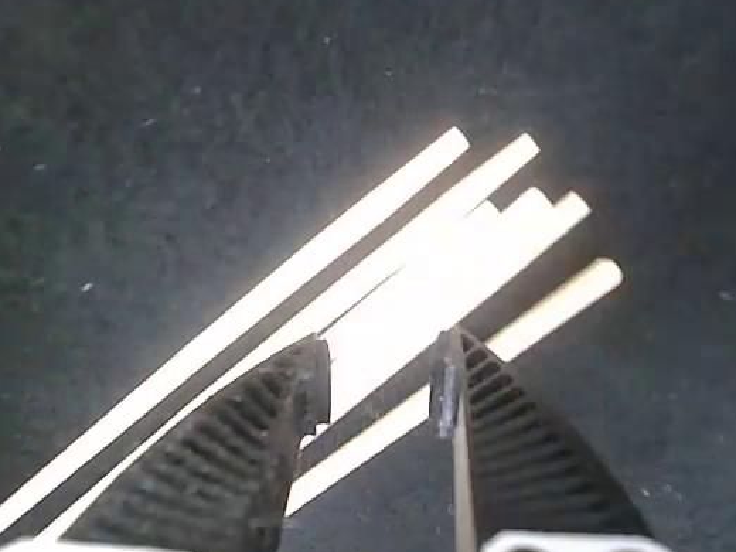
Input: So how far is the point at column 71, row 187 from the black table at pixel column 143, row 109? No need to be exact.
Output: 1 inch
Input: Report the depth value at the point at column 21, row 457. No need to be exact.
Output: 7 inches
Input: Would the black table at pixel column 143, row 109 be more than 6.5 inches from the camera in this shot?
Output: no
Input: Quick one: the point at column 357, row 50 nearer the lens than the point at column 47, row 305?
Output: yes
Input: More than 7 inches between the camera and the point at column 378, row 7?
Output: no
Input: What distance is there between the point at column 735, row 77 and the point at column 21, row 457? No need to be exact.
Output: 7 inches
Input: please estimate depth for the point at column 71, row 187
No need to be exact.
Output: 5 inches
